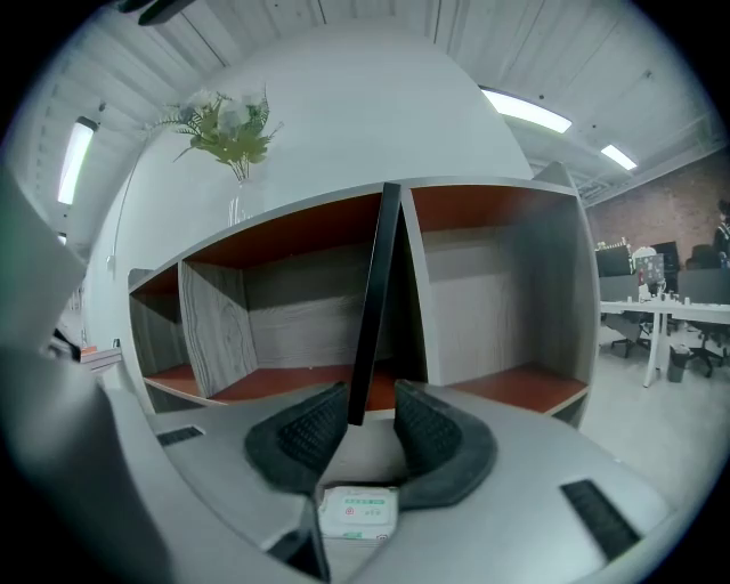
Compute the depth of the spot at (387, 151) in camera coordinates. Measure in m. Roughly 0.310 m from the viewpoint.
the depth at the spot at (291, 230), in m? About 0.194 m from the camera.
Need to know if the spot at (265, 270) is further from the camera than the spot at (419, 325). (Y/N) Y.
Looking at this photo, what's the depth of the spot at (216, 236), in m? Close to 0.167 m.
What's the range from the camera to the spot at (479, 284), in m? Roughly 0.265 m.
